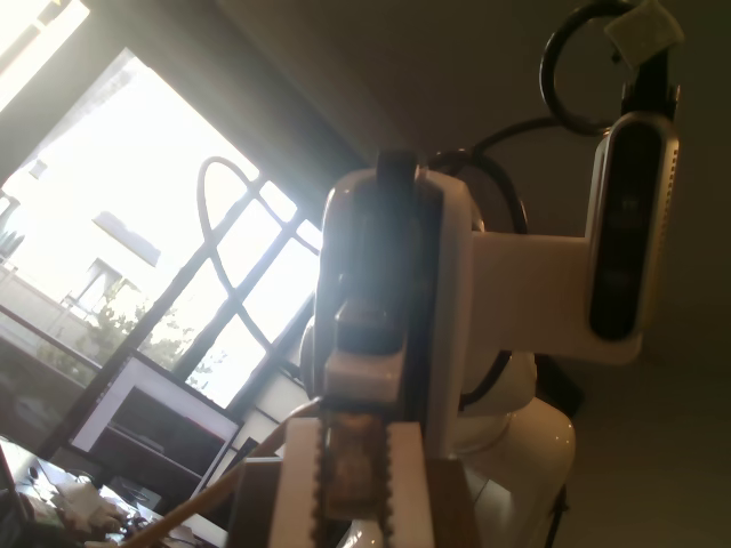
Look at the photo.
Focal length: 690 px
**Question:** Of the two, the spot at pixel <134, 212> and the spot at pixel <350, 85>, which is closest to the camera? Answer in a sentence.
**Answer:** The spot at pixel <350, 85> is the nearer one.

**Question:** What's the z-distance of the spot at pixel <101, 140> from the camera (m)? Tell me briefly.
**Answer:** About 2.87 m from the camera.

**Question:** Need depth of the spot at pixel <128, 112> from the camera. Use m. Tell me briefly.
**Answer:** Around 2.90 m.

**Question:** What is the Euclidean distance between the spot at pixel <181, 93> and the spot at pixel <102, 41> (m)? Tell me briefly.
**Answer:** About 0.33 m.

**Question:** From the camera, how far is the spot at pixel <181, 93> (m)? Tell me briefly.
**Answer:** Depth: 2.78 m.

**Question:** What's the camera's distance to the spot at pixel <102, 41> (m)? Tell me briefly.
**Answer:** About 2.66 m.

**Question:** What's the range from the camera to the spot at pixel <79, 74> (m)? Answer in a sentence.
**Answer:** It's about 2.65 m away.

